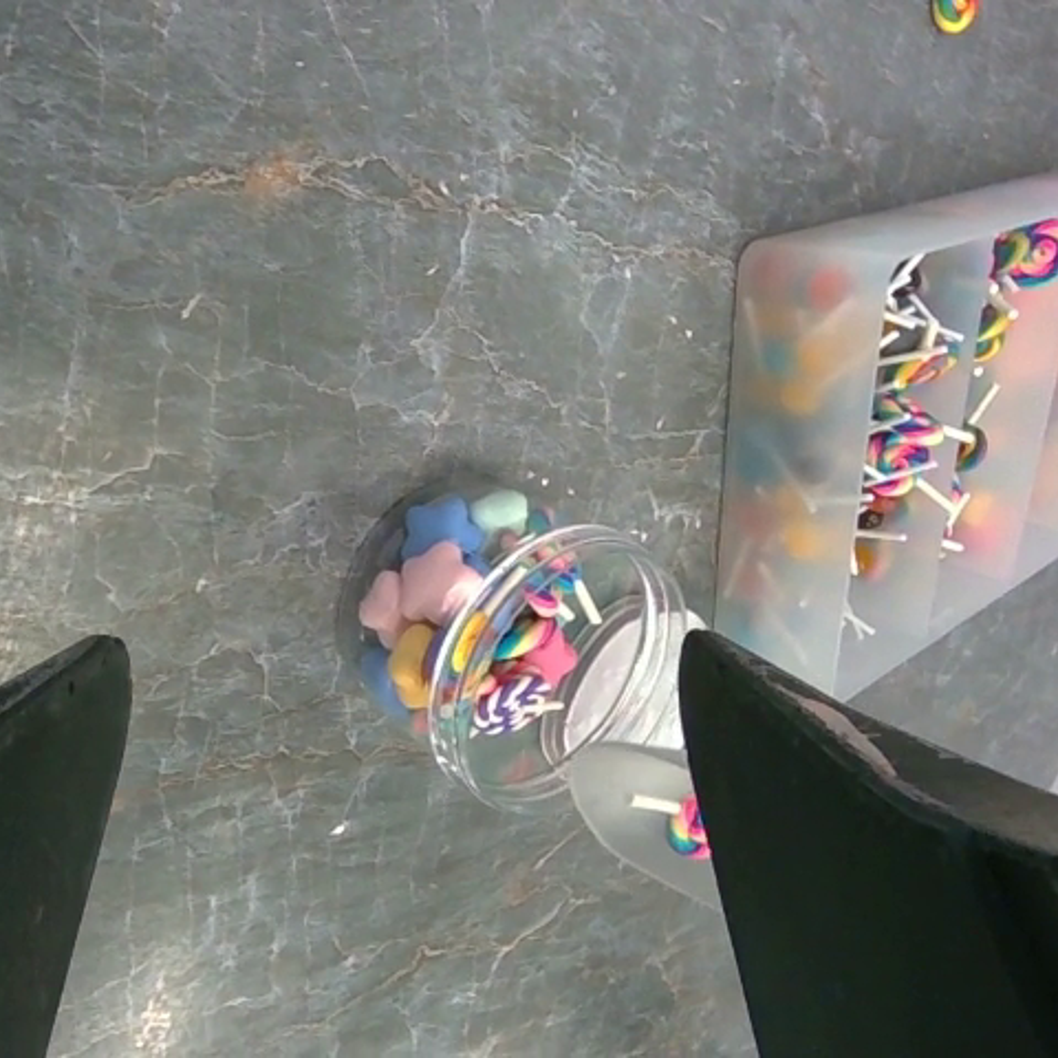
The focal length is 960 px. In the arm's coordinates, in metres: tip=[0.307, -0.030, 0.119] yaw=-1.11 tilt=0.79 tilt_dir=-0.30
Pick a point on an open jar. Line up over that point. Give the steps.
Open jar: pixel (554, 684)
Spot straight below the gripper: (145, 486)
Offset right in the image ≈ 0.114 m
Offset up in the image ≈ -0.078 m
Image right, in the arm's axes = (cos(yaw), sin(yaw)) = (cos(-1.11), sin(-1.11)) = (0.445, -0.896)
Image up, in the arm's axes = (-sin(yaw), cos(yaw)) = (0.896, 0.445)
Move = offset right × image right + offset up × image up = 0.114 × (0.445, -0.896) + (-0.078) × (0.896, 0.445) = (-0.019, -0.137) m
Target = tip + move = (0.307, -0.030) + (-0.019, -0.137) = (0.288, -0.167) m
Distance to move = √((-0.019)² + (-0.137)²) = 0.138 m
Lined up before the move (within 0.02 m)? 0.138 ≥ 0.02, so no
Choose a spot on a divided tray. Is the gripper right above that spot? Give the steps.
Divided tray: pixel (763, 375)
Spot straight below the gripper: (145, 486)
Offset right in the image ≈ 0.224 m
Offset up in the image ≈ 0.005 m
Image right, in the arm's axes = (cos(yaw), sin(yaw)) = (cos(-1.11), sin(-1.11)) = (0.445, -0.896)
Image up, in the arm's axes = (-sin(yaw), cos(yaw)) = (0.896, 0.445)
Move = offset right × image right + offset up × image up = 0.224 × (0.445, -0.896) + 0.005 × (0.896, 0.445) = (0.104, -0.198) m
Target = tip + move = (0.307, -0.030) + (0.104, -0.198) = (0.411, -0.228) m
Distance to move = √(0.104² + (-0.198)²) = 0.224 m
Lined up (within 0.02 m)? 0.224 ≥ 0.02, so no
